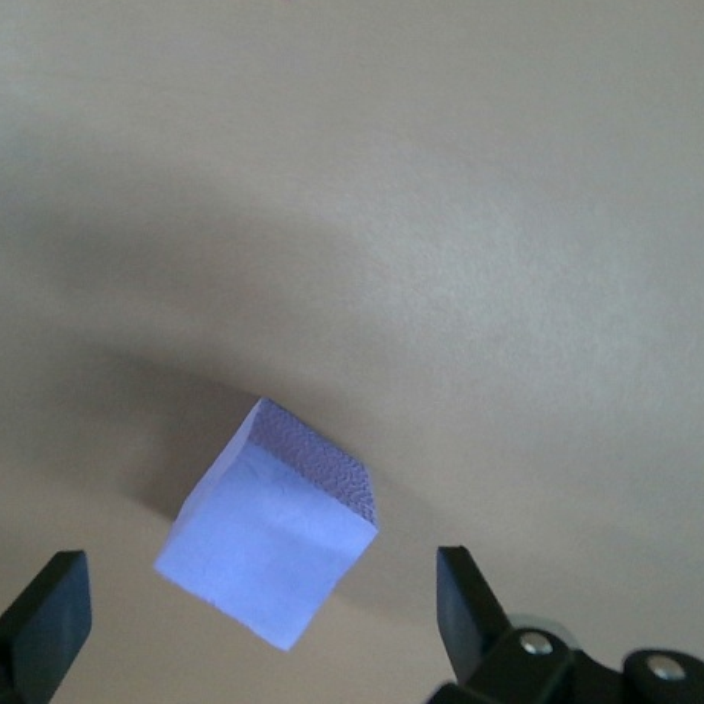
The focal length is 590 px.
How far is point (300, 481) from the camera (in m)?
0.21
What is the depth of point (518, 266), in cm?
25.2
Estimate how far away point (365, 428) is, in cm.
26.4
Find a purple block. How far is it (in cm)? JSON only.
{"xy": [277, 519], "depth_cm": 21.2}
